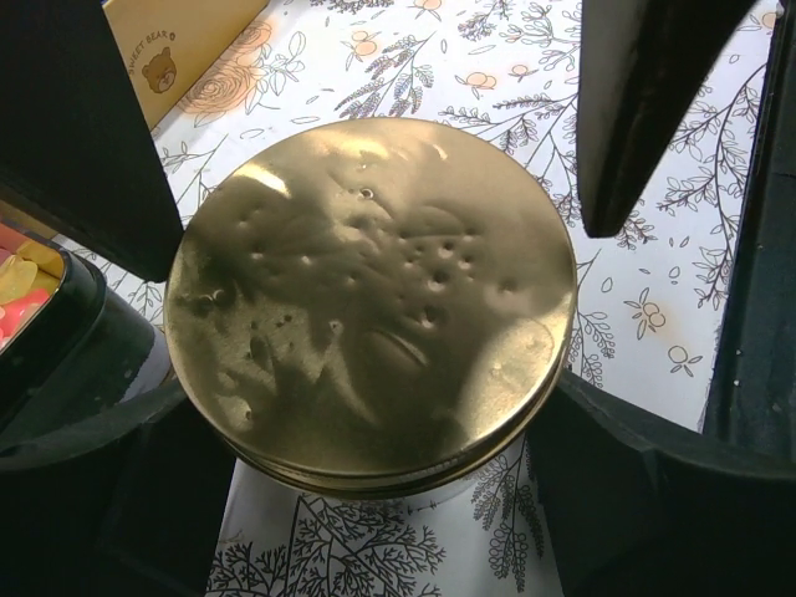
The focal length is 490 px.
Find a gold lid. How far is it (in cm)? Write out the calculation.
Location: (371, 289)
Edges: (166, 305), (573, 305)
Span in the image = 573 - 166 = 407 px
True span: about 7.8 cm
Depth = focal length * true span / span in the image = 490 * 7.8 / 407 = 9.4 cm
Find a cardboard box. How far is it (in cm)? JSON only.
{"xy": [169, 40], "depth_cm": 21.7}
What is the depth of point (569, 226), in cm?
17.8
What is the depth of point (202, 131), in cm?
22.2
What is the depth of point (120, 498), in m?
0.077
